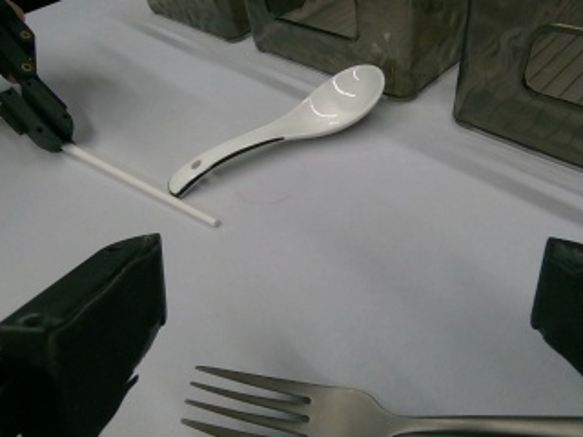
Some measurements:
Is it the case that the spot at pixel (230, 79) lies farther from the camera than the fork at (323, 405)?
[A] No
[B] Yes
B
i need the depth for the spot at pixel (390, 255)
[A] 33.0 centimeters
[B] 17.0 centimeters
B
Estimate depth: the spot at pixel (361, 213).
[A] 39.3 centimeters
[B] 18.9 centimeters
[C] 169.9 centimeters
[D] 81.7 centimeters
B
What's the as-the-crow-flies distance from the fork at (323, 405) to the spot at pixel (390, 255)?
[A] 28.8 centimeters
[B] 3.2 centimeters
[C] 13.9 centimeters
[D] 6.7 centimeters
D
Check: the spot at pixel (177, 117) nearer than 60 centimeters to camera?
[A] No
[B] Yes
B
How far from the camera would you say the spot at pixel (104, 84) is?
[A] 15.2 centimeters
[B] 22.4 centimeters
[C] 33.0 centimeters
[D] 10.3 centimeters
C
